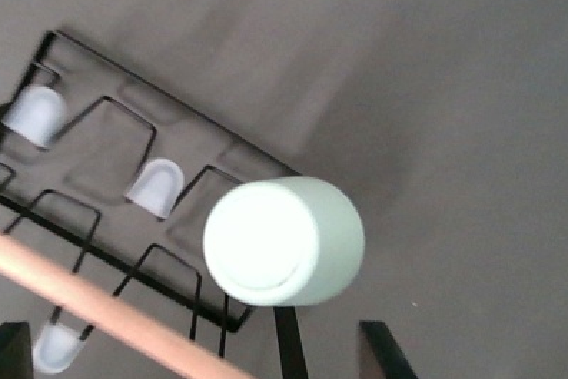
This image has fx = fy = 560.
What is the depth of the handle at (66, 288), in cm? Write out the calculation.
Actual span: about 1.5 cm
Opposite edges: (57, 305), (75, 274)
Span in the image = sqrt((75 - 57)^2 + (305 - 274)^2) = 36 px
Depth = focal length * actual span / span in the image = 560 * 1.5 / 36 = 23.3 cm
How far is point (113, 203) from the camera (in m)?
0.412
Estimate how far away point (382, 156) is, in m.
0.405
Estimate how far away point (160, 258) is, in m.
0.421
